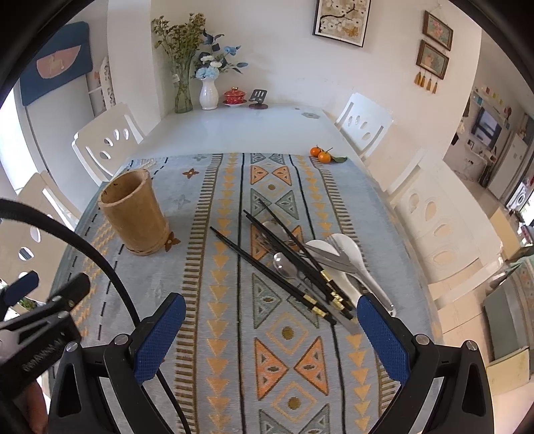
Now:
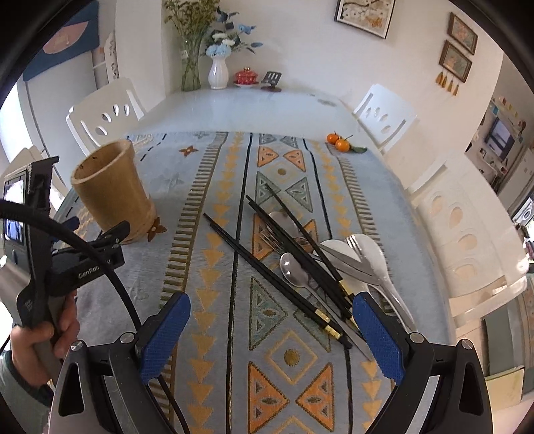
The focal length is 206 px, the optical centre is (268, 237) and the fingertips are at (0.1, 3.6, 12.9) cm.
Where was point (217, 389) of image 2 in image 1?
[231, 362]
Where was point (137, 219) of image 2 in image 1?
[155, 234]
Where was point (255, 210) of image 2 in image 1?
[252, 221]
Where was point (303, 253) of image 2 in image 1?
[291, 252]
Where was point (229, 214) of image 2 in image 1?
[230, 226]
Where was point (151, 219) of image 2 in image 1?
[166, 233]
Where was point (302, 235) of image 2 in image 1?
[290, 238]
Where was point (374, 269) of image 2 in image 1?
[351, 261]
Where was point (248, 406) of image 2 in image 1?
[256, 374]
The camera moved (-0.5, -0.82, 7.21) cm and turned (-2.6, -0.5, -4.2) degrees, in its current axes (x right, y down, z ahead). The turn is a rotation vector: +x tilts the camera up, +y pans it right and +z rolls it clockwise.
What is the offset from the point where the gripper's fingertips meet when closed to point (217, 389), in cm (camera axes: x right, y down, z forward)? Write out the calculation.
Same point in image 1: (231, 362)
Lens distortion: too large to triangulate
Depth by eye: about 16.5 cm
Right of the camera: about -5.2 cm
Down from the camera: about 15.7 cm
From the fingertips = (right, down, depth) - fingertips = (-5.2, 15.7, 16.5) - (0.1, 3.6, 12.9) = (-5.3, 12.1, 3.6) cm
Between the fingers? no
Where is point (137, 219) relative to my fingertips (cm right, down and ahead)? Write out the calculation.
Same point in image 1: (155, 234)
Lens distortion: too large to triangulate
Depth by eye: about 24.0 cm
Right of the camera: about -17.9 cm
Down from the camera: about -2.5 cm
From the fingertips = (right, down, depth) - fingertips = (-17.9, -2.5, 24.0) - (0.1, 3.6, 12.9) = (-18.0, -6.1, 11.1) cm
Between the fingers? no
